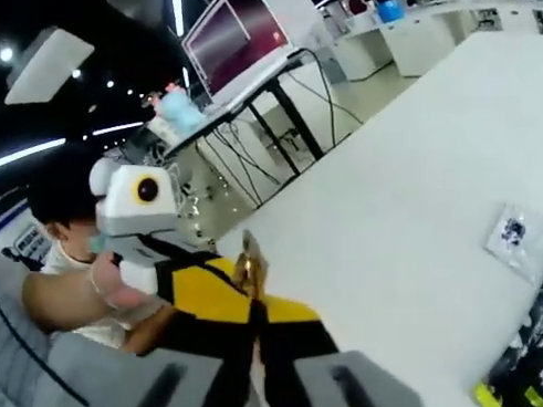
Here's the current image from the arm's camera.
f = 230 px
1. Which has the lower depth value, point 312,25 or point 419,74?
point 419,74
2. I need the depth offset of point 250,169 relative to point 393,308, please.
164.7 cm
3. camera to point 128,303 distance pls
20.1 cm
